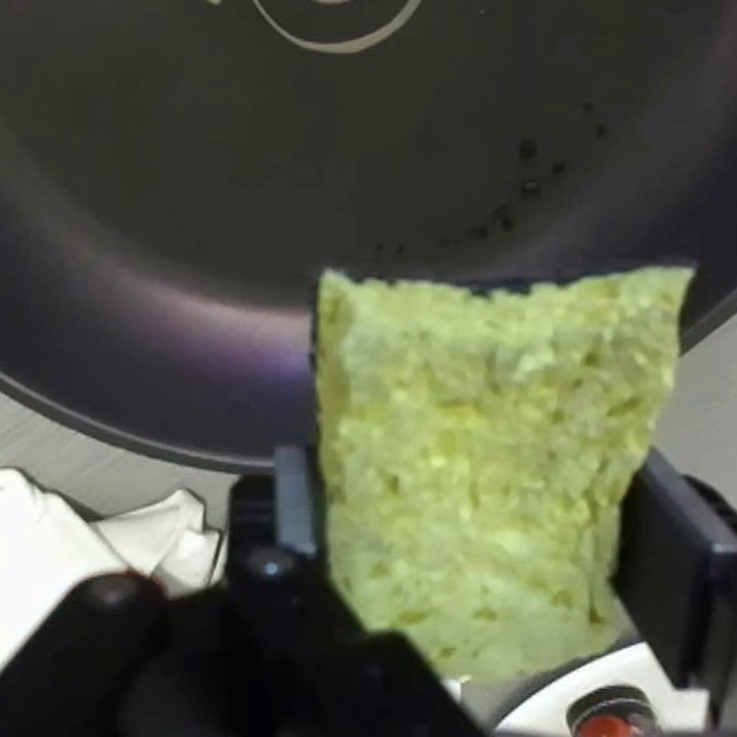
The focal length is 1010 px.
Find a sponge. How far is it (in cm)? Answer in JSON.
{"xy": [502, 424], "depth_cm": 14.4}
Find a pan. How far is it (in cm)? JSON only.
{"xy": [243, 144], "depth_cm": 32.5}
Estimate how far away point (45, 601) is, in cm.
40.5
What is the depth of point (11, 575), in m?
0.40
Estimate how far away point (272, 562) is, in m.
0.13
